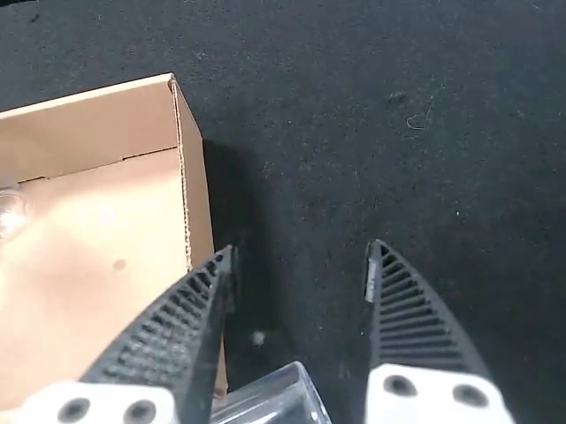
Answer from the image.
viewer distance to the spot at (221,261) (centimetres) ... 12.2
range to the spot at (243,159) (centimetres) ... 23.8
Euclidean the spot at (243,159)–the spot at (221,261) (centimetres) ... 12.5
the spot at (436,178) camera distance (centimetres) ... 21.2
the spot at (449,156) observed depth (centimetres) ... 21.8
how much farther the spot at (394,196) is than the spot at (384,280) (centimetres) ... 10.0
